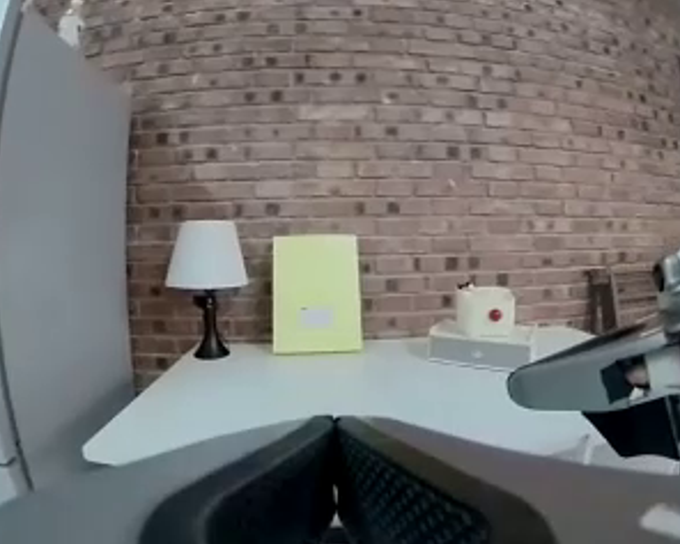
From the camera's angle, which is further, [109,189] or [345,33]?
[345,33]

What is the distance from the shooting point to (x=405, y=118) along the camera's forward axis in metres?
0.99

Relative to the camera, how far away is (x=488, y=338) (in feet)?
2.45

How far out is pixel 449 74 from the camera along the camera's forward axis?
3.243 feet

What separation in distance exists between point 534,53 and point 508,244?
0.70 m

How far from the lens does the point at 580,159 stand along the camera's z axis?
41.04 inches

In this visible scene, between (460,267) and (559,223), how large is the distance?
39.7 centimetres

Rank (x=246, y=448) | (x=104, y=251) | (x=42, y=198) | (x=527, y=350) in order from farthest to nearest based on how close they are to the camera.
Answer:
(x=104, y=251) → (x=527, y=350) → (x=42, y=198) → (x=246, y=448)

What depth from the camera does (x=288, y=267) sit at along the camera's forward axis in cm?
93.2

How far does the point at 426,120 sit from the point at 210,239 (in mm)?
728

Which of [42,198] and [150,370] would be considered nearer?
[42,198]

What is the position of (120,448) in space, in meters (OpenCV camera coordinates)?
(-0.327, 0.271, 0.440)

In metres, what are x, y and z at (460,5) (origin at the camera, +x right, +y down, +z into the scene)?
(0.423, -0.915, 0.971)

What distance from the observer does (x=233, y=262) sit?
2.768ft

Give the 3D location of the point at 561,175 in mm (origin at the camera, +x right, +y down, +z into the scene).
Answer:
(759, -322, 1042)

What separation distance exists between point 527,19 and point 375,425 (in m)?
1.47

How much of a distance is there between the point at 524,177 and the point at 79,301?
1.30 meters

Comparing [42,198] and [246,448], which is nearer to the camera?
[246,448]

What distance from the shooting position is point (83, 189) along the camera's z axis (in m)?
0.68

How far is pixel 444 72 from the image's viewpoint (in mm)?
987

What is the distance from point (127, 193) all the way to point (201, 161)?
0.25 metres

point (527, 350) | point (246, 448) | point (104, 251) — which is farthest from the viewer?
point (104, 251)

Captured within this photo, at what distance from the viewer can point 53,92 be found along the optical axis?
0.53m
